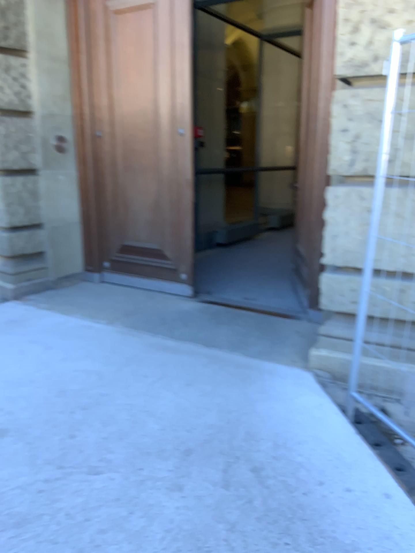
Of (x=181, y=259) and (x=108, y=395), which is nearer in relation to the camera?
(x=108, y=395)

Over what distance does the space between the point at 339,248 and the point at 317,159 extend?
2.64 feet

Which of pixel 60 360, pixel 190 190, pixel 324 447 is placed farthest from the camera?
pixel 190 190

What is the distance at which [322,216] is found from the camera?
2.85 metres

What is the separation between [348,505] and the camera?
72.6 inches

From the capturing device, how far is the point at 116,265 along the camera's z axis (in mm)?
4668

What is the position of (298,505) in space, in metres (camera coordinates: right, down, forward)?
(0.36, 0.91, 1.85)

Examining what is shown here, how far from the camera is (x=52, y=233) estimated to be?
4562 mm

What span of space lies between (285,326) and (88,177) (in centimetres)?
246

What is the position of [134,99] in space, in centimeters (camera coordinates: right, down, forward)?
(-66, -157, 416)

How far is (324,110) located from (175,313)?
75.7 inches

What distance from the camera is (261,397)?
8.49 ft

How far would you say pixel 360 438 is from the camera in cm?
240

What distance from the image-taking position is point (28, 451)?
86.1 inches

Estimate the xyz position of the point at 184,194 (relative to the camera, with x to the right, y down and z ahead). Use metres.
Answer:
(-0.22, -0.71, 4.11)

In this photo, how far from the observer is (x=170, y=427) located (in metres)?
2.34

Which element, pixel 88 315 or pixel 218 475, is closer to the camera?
pixel 218 475

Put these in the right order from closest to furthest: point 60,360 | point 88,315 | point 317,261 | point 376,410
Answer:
point 376,410, point 60,360, point 317,261, point 88,315

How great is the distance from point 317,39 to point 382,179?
150 cm

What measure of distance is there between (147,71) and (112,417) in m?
2.97

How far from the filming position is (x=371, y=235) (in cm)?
239

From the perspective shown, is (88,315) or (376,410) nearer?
(376,410)

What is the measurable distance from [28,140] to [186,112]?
4.89ft
